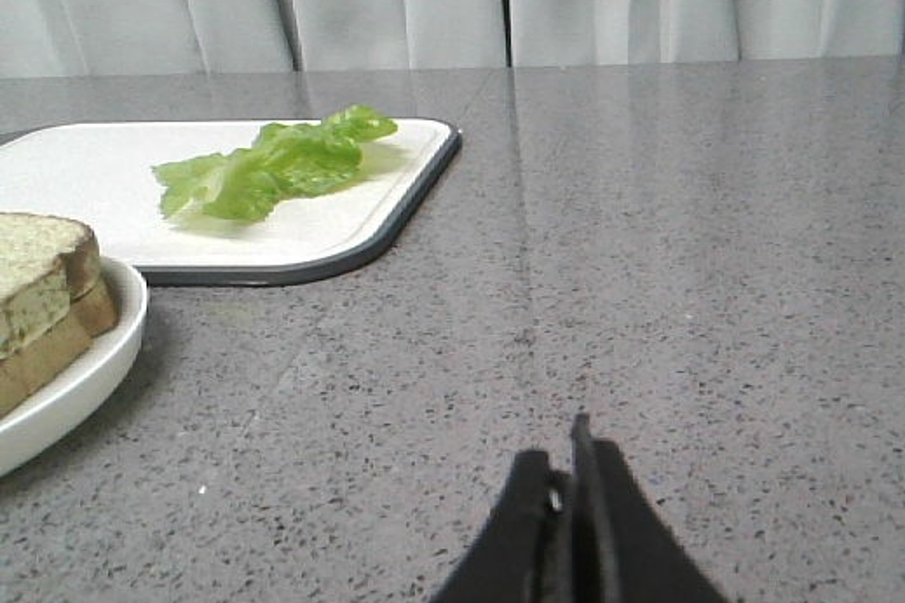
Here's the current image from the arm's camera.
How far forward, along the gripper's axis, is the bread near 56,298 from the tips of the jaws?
18.7 cm.
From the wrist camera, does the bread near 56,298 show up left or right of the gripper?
Left.
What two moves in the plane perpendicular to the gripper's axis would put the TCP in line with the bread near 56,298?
18.1 cm left, 4.4 cm down.
